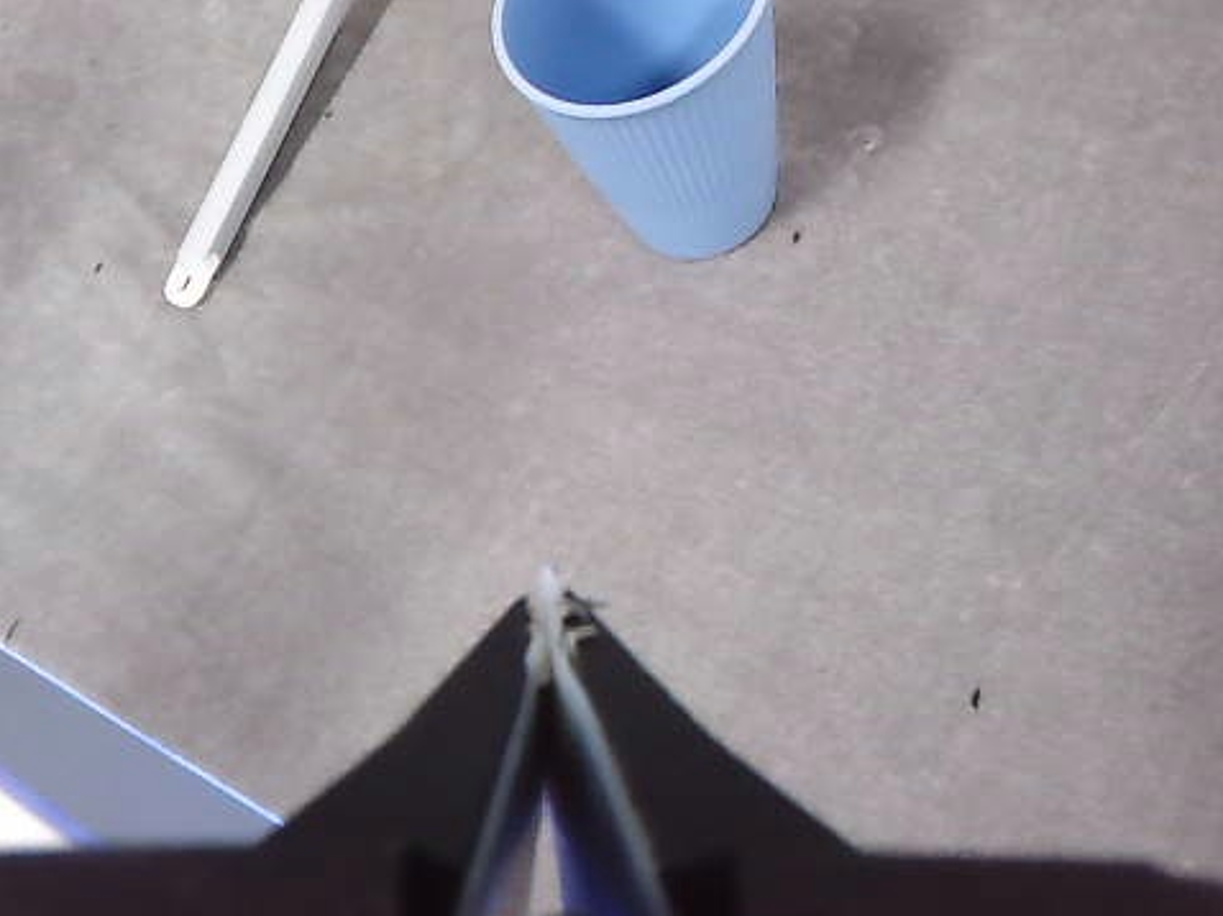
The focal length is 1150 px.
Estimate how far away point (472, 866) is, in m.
0.078
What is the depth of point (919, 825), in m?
0.326
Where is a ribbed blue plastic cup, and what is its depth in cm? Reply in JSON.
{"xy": [635, 8], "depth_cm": 38.2}
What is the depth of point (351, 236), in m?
0.469
